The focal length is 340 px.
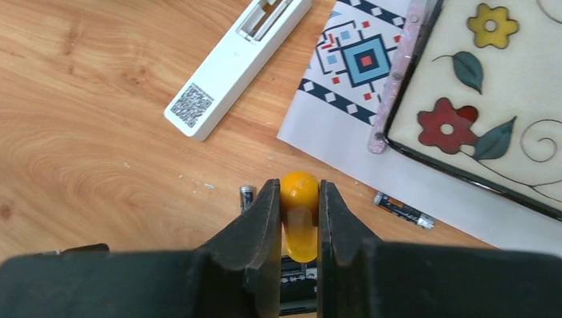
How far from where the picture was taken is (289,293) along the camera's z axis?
0.784 ft

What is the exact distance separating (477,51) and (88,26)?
0.34 m

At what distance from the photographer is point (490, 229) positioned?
0.22 m

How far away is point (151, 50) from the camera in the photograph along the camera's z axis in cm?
31.2

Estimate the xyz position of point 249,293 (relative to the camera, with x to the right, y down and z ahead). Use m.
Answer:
(-0.005, 0.023, 0.058)

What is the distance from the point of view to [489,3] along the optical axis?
9.10 inches

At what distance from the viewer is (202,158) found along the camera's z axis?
0.28m

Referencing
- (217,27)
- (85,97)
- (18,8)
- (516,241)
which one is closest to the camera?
(516,241)

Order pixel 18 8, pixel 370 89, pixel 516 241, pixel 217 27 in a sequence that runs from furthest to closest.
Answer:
pixel 18 8, pixel 217 27, pixel 370 89, pixel 516 241

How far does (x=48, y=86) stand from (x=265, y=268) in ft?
1.15

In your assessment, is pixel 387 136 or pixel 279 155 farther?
pixel 279 155

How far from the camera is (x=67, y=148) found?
31.6 cm

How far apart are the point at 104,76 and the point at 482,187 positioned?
1.061ft

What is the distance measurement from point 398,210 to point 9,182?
13.54 inches

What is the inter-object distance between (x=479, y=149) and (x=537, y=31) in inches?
3.71

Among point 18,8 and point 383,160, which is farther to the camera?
point 18,8

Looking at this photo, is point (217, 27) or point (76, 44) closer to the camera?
point (217, 27)

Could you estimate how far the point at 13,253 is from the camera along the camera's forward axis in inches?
12.19

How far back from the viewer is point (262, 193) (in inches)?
5.03

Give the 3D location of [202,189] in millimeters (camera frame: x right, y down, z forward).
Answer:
(-62, 24, 276)

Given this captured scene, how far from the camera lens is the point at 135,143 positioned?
11.77 inches

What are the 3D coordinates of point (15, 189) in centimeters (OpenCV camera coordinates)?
(-24.2, 2.7, 32.2)
